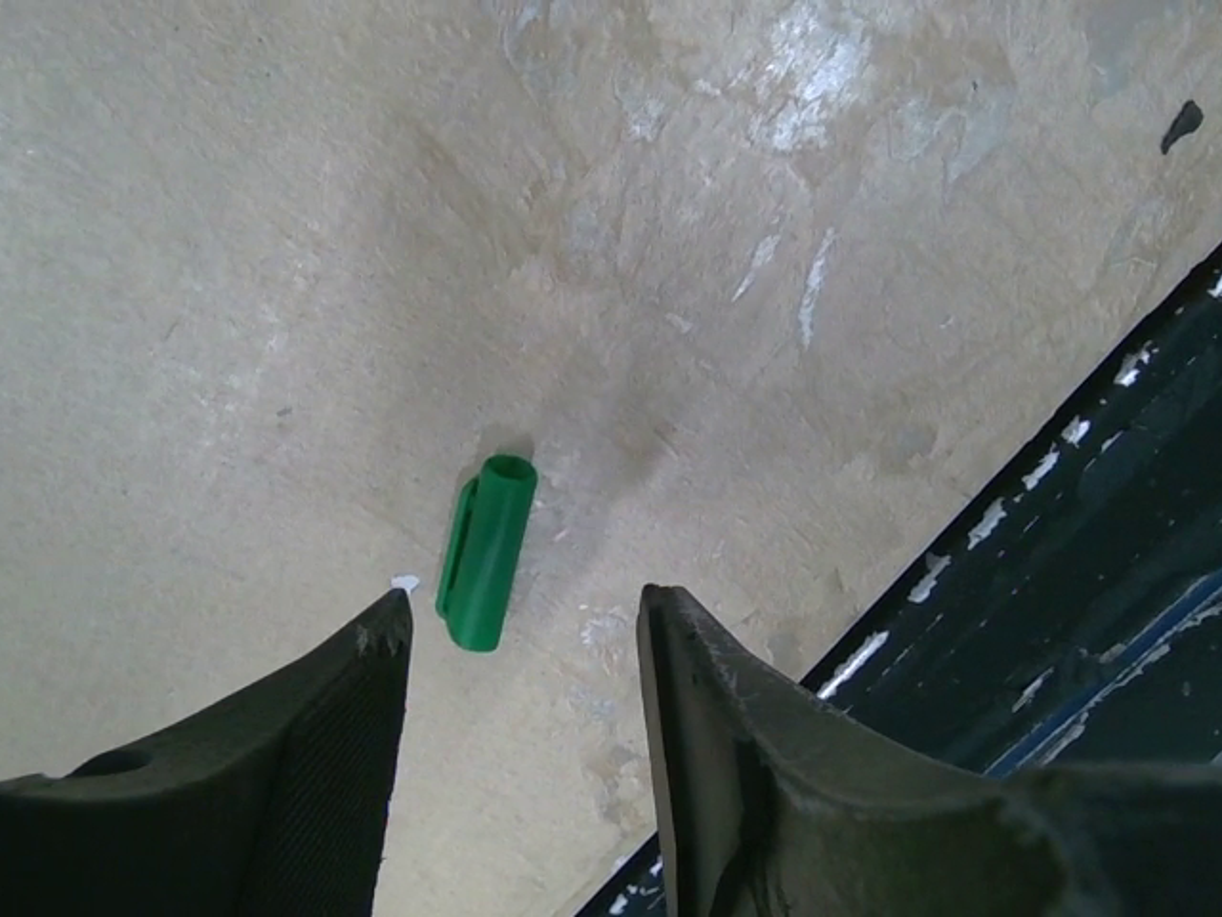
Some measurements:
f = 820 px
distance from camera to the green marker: 15.5 cm
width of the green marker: 1.4 cm
